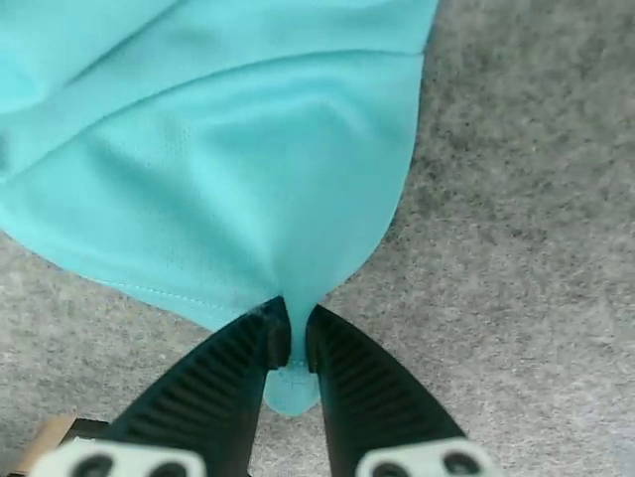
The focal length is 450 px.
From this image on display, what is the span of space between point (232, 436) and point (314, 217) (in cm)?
6.8

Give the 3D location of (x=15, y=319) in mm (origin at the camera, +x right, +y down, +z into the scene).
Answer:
(-121, 31, 174)

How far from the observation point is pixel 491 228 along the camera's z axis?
14.5 cm

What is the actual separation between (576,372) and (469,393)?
41mm

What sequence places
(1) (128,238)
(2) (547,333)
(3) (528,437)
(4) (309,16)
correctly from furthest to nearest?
(3) (528,437)
(2) (547,333)
(1) (128,238)
(4) (309,16)

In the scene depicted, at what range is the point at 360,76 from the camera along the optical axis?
11.5 centimetres

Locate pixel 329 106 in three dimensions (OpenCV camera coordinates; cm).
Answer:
(0.1, -3.5, 11.9)

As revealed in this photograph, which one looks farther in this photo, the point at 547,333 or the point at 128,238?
the point at 547,333

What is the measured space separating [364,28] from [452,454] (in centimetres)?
9.5

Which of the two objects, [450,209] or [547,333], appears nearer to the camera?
[450,209]

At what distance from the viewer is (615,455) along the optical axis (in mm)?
192

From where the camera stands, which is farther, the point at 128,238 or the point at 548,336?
the point at 548,336

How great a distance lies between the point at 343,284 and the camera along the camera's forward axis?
157mm

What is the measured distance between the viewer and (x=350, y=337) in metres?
0.115

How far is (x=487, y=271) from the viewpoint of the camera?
0.499 feet

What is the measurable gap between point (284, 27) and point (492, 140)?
67 millimetres

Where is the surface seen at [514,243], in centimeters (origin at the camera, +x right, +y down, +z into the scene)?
(6.1, 0.2, 14.7)

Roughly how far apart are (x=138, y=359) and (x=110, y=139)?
0.303 feet

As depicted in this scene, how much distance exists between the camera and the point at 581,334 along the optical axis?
0.534ft

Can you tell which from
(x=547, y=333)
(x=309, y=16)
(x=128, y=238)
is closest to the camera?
(x=309, y=16)

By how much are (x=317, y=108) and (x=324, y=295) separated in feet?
0.228

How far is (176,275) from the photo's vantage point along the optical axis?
0.480 feet

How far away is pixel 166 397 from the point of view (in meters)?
0.090
